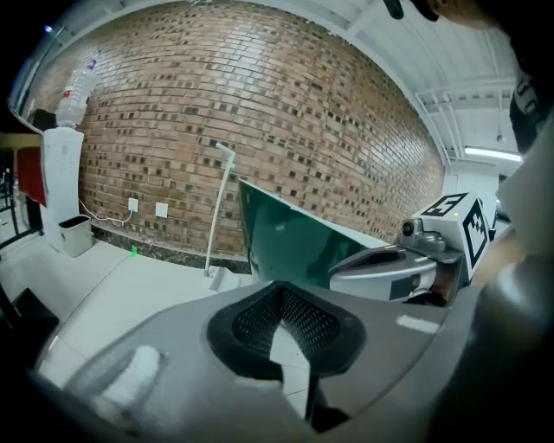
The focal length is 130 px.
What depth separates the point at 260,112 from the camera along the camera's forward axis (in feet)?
2.245

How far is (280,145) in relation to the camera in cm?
77.8

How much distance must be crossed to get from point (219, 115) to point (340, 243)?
0.914 m

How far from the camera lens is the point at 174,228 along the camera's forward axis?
0.750 metres

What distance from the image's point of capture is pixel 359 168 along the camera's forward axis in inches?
38.38

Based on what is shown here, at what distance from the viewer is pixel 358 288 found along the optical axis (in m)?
0.094

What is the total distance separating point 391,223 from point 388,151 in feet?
2.763

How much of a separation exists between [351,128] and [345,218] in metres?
0.758

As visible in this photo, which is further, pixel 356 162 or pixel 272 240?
pixel 356 162

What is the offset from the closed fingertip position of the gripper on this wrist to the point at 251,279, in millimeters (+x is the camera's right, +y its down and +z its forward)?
(-212, 397, 816)

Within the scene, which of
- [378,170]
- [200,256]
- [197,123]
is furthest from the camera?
[378,170]

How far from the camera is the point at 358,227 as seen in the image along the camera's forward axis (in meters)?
1.162

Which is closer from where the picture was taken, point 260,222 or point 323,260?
point 323,260

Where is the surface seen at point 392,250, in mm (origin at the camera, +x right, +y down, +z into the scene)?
(139, 38, 129)

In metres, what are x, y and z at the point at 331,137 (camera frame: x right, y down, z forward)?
(0.393, -0.608, 0.840)

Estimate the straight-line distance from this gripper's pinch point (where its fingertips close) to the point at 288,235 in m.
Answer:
0.170

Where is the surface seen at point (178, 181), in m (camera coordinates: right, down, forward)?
(-0.616, -0.235, 0.681)

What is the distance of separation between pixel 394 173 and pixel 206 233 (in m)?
1.858

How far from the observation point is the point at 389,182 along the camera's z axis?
112.1cm

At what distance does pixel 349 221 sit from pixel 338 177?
1.348ft

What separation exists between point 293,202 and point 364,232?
86.4cm

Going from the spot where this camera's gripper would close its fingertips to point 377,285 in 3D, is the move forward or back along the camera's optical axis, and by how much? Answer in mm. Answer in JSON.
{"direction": "back", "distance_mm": 23}

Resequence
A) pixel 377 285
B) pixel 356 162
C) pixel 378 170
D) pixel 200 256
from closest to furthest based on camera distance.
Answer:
pixel 377 285 → pixel 200 256 → pixel 356 162 → pixel 378 170

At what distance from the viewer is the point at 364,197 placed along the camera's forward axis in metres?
1.076

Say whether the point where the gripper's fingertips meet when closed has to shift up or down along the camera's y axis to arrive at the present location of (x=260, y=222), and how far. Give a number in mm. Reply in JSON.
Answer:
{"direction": "up", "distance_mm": 45}

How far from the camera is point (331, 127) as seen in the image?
81.8 cm
